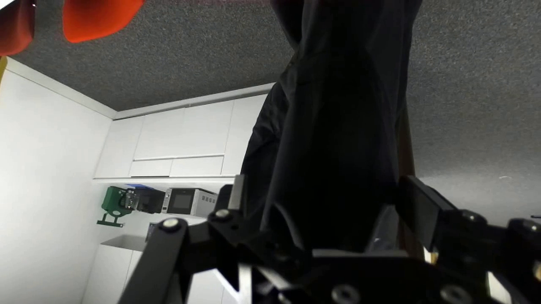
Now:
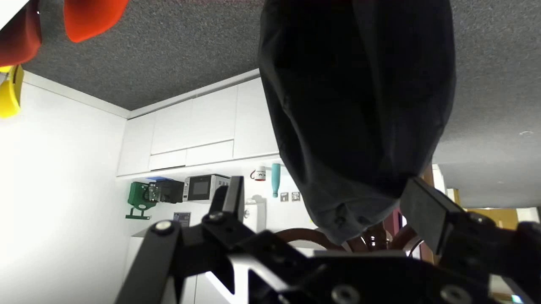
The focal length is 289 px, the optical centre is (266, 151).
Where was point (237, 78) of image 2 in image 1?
[234, 93]
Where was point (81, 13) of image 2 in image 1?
[83, 13]
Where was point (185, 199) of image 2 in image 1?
[164, 211]
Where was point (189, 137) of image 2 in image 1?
[177, 147]
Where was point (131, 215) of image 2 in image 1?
[103, 221]
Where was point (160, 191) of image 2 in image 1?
[138, 199]
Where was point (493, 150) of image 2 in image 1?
[472, 190]
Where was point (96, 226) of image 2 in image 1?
[63, 230]
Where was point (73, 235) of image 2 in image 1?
[37, 238]
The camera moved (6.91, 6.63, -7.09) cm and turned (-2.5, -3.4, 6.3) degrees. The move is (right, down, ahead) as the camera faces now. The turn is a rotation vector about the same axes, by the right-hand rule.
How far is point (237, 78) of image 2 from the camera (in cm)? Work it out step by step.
Match in image 1: (234, 93)
Lens distortion: small
Without the rotation = (234, 93) rotated by (2.5, 3.4, -6.3) degrees = (244, 83)
Disparity in x = 244 - 237 = 7 px, too small to triangulate
Depth ~ 272.2 cm
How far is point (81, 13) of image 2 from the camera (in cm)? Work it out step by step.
Match in image 1: (83, 13)
Lens distortion: small
Without the rotation = (83, 13) rotated by (2.5, 3.4, -6.3) degrees = (89, 22)
Disparity in y = 22 - 13 = 9 px, too small to triangulate
Depth ~ 104.2 cm
